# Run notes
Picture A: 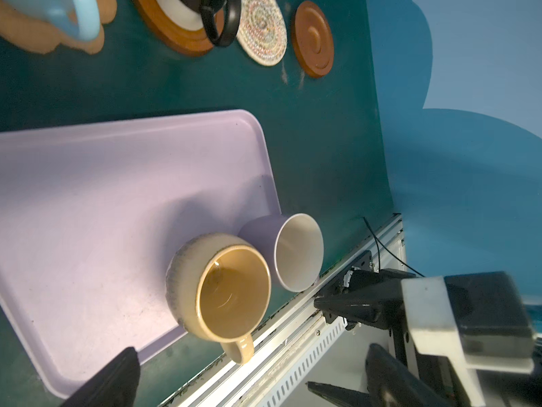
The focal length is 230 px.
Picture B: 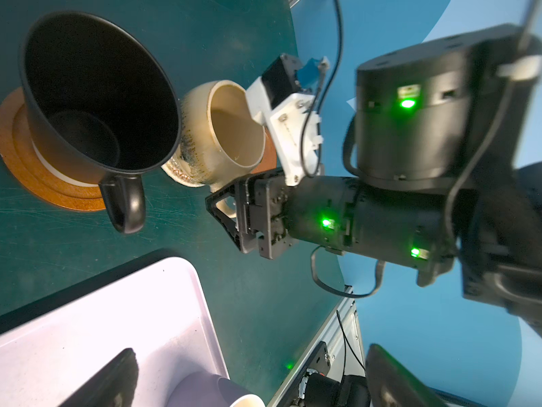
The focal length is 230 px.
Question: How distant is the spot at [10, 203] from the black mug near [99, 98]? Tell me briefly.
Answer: About 0.105 metres.

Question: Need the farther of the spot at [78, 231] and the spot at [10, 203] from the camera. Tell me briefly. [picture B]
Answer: The spot at [78, 231], by depth.

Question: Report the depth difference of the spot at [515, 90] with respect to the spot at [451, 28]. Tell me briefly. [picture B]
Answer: Just about -0.342 metres.

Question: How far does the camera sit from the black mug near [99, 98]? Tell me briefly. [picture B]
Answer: 0.192 metres from the camera.

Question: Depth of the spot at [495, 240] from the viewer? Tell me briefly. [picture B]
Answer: The spot at [495, 240] sits about 0.124 metres away.

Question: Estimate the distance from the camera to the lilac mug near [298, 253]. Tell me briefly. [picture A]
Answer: I'd say 0.314 metres.

